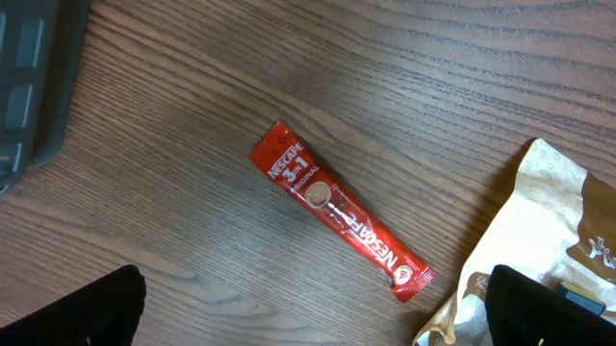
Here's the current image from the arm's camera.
what is distance of the spot at pixel (428,56) to the camera
Give it in mm. A rough figure will do. Just the number.

191

Going by depth from the camera, is the spot at pixel (142,331) the nearer one relative to the spot at pixel (482,210)? Yes or no?

no

camera to the spot at pixel (283,323) distance pls
Give it in mm. A rough figure will do. Just the number.

257

is the camera less than 600 millimetres away from the spot at pixel (171,227)
Yes or no?

yes

depth of the spot at pixel (47,256)
Give it in mm. A rough figure will do. Just the number.

261

Depth estimate for the spot at pixel (64,179), please. Give it in mm. A rough figure will do. Just the number.

239

I need the actual distance from the spot at pixel (64,179) to the spot at pixel (47,256), not the on-screen one. Give it in mm. A rough figure will do. Just the number.

76

